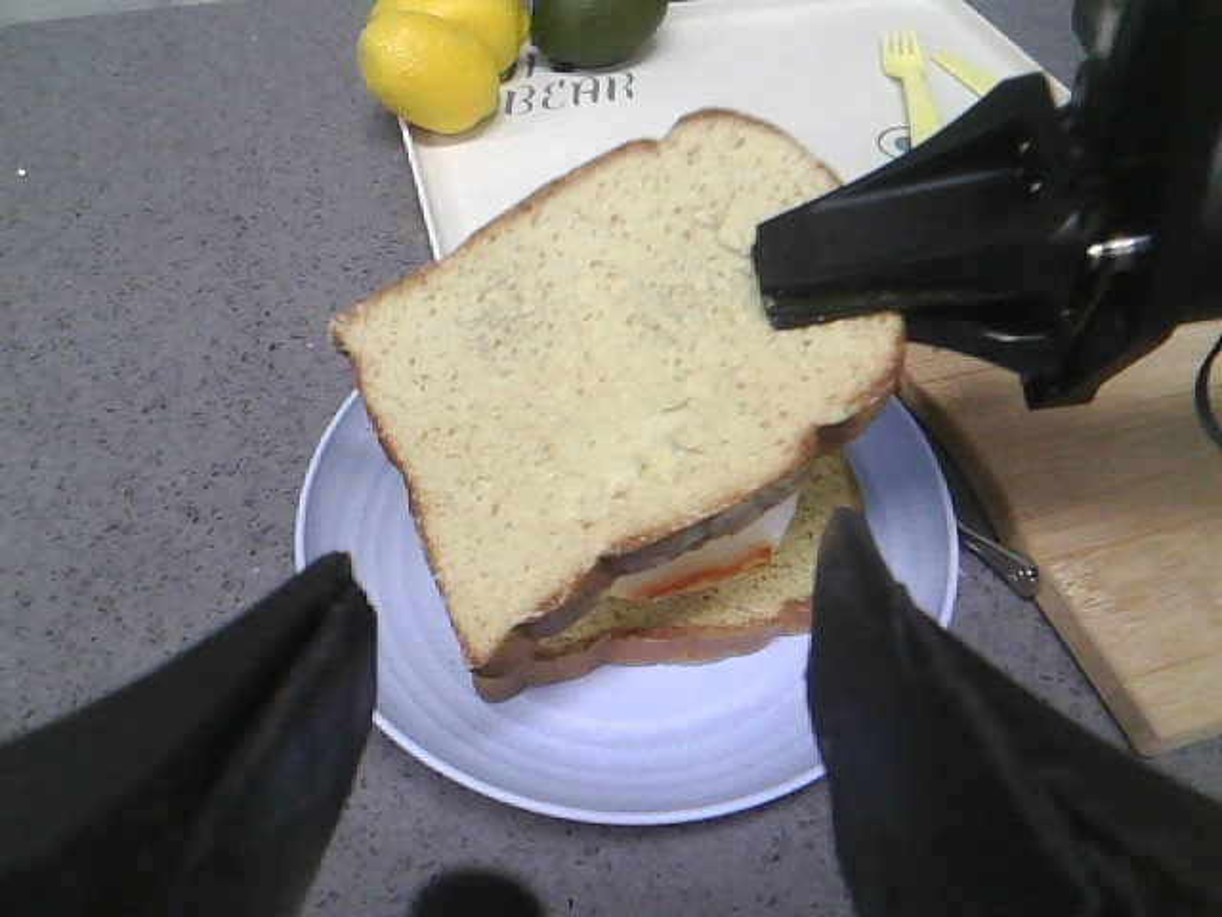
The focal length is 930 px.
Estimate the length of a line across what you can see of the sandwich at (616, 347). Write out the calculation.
Actual size ≈ 14.1 cm
Opposite edges: (542, 189), (728, 587)
Apparent size = sqrt((728 - 542)^2 + (587 - 189)^2) = 439 px
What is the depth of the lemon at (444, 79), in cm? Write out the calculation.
Actual size ≈ 7.9 cm
Opposite edges: (359, 37), (498, 106)
Apparent size = sqrt((498 - 359)^2 + (106 - 37)^2) = 155 px
Depth = focal length * actual size / apparent size = 930 * 7.9 / 155 = 47.4 cm
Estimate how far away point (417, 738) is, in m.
0.272
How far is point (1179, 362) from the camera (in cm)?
39.3
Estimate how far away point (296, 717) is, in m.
0.089
